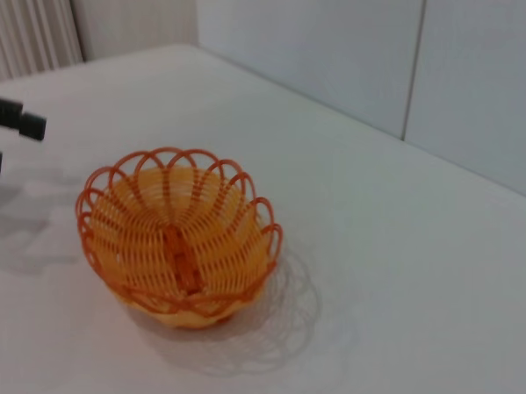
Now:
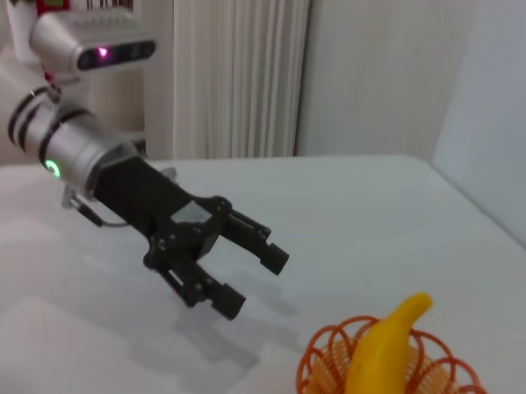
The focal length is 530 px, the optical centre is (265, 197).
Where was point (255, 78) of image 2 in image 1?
[21, 24]
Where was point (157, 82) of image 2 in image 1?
out of view
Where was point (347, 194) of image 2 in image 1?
[121, 83]
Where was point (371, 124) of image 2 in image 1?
[151, 41]
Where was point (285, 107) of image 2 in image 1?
[65, 50]
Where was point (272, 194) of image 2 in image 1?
[42, 97]
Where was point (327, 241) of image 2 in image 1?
[107, 122]
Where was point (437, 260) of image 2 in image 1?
[211, 114]
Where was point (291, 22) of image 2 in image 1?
out of view
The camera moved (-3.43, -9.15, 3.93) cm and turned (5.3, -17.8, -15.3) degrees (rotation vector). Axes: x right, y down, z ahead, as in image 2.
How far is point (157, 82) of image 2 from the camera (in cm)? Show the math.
In image 1: out of view, so can't triangulate
Estimated depth ≈ 196.8 cm
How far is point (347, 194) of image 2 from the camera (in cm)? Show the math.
In image 1: (121, 83)
Lens distortion: small
Without the rotation = (121, 83) rotated by (-5.3, 17.8, 15.3) degrees = (315, 125)
Parallax in y = 125 - 194 = -69 px
Pixels from centre = 125 - 197 = -72 px
Depth = (focal length * move down - pixels from centre * move ahead) / parallax = (530 * (-9.15) - (-72) * 3.93) / (-69) = (-4849.5 - (-282.96)) / (-69) = -4566.54 / (-69) = 66.2 cm
